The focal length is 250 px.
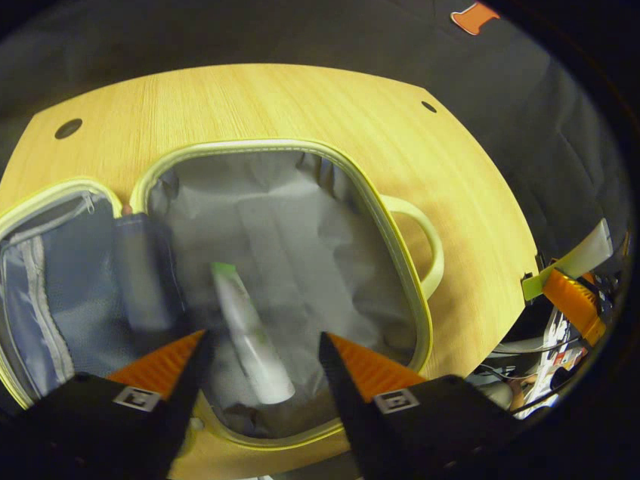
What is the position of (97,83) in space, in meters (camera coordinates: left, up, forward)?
(0.404, 0.361, 0.215)

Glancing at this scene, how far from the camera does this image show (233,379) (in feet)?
0.598

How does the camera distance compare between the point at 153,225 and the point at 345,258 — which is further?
the point at 345,258

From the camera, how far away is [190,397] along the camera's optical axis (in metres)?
0.078

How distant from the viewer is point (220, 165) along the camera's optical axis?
8.74 inches

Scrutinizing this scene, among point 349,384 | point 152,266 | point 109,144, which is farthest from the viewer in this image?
point 109,144

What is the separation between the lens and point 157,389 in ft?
0.209

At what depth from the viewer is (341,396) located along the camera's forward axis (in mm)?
95

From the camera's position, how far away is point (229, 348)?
0.637ft

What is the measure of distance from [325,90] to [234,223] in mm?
375

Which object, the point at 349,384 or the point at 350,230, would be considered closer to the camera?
the point at 349,384

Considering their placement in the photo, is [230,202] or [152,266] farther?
[230,202]

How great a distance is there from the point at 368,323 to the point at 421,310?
64 millimetres

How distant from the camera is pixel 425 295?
251mm

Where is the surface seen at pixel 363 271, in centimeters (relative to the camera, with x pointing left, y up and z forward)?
(-4.8, -3.8, 25.7)

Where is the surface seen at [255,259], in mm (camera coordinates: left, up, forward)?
(67, -24, 246)

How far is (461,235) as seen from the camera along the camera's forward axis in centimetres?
39.2

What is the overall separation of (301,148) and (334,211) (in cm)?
9.0

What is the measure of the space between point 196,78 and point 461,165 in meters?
0.605

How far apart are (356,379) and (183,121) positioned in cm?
39.1

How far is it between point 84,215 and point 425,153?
1.851 feet

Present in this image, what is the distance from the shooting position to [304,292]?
25.1 centimetres

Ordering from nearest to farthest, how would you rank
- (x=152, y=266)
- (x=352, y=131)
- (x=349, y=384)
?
(x=349, y=384) < (x=152, y=266) < (x=352, y=131)
